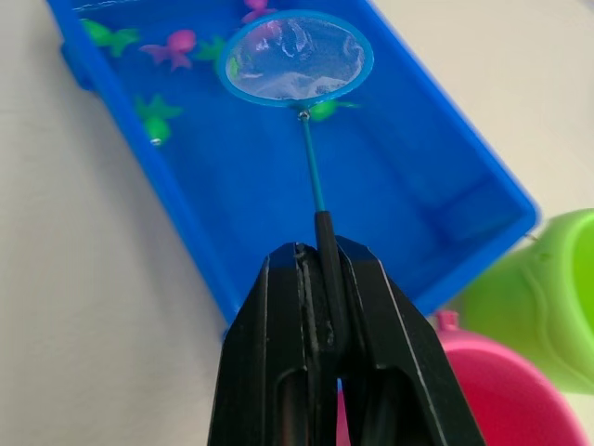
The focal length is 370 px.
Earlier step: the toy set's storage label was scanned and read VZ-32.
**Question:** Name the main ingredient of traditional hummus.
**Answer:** Chickpeas

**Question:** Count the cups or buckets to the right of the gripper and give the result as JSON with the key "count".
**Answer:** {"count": 2}

**Question:** Distance of the green fish at (326,111) from the lens (m)?
**Answer:** 0.285 m

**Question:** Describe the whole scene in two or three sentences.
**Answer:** A black gripper holds the handle of a small round net over a blue plastic tray. Small green and pink toy creatures lie toward the far end of the tray. A green container and a pink container stand on the pale surface at the lower right.

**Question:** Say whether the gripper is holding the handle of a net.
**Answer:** Yes, it is.

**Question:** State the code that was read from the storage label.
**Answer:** VZ-32

